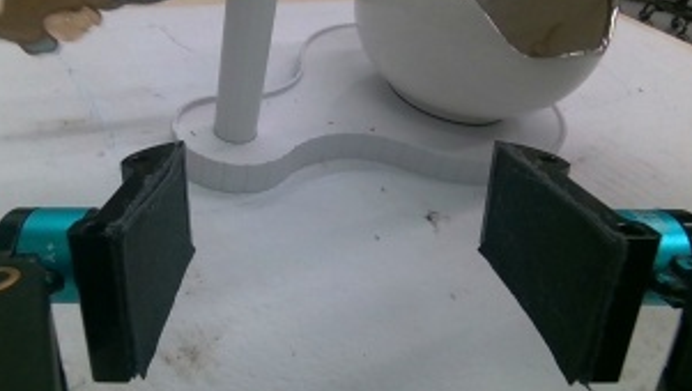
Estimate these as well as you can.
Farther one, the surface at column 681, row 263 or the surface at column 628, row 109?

The surface at column 628, row 109

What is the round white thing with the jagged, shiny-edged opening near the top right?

A white bowl-like container

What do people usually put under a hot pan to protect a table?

A trivet

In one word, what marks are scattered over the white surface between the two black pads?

Specks

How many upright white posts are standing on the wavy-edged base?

There is one upright white post.

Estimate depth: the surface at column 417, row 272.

Approx. 8.3 in

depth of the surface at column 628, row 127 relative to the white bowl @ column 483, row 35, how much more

Approx. 5.9 in

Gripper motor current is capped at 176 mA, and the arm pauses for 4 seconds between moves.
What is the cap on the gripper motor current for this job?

The gripper motor current is capped at 176 mA.

